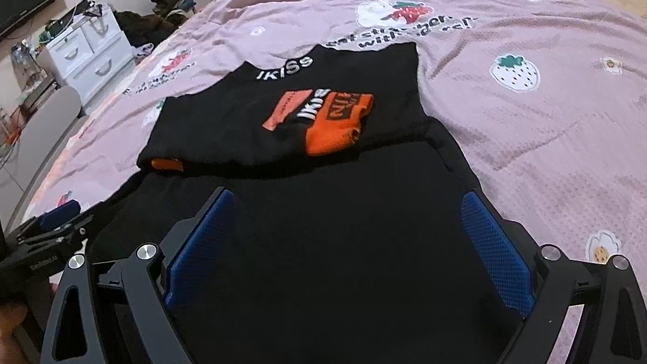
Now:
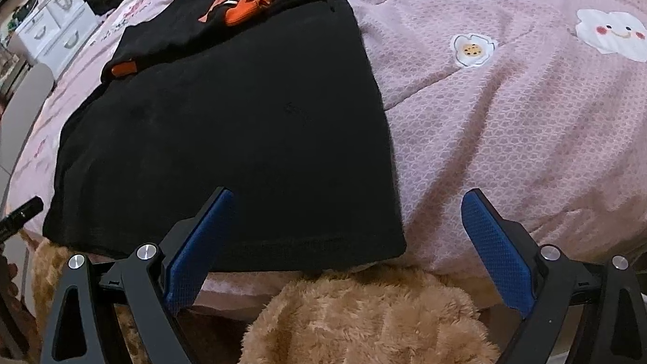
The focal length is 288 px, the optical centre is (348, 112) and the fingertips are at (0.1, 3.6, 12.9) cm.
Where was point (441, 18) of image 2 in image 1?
[574, 209]
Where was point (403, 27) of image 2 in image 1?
[540, 223]
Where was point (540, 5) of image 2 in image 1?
out of view
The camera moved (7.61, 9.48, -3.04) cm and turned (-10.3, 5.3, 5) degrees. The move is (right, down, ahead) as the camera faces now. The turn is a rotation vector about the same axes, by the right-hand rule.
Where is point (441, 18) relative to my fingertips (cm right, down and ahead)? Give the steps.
Same point in image 1: (574, 209)
Lens distortion: too large to triangulate
Estimated depth ≈ 19.5 cm
Right of the camera ≈ 6.8 cm
Down from the camera ≈ -6.9 cm
From the fingertips = (right, down, depth) - fingertips = (6.8, -6.9, 19.5) - (0.1, 3.6, 12.9) = (6.7, -10.5, 6.6) cm
Would the fingertips close on that exact spot? no
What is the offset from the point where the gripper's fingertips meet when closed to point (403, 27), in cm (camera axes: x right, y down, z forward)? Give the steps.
Same point in image 1: (540, 223)
Lens distortion: too large to triangulate
Estimated depth ≈ 20.0 cm
Right of the camera ≈ 4.0 cm
Down from the camera ≈ -6.1 cm
From the fingertips = (right, down, depth) - fingertips = (4.0, -6.1, 20.0) - (0.1, 3.6, 12.9) = (3.9, -9.7, 7.1) cm
Would the fingertips close on that exact spot? no
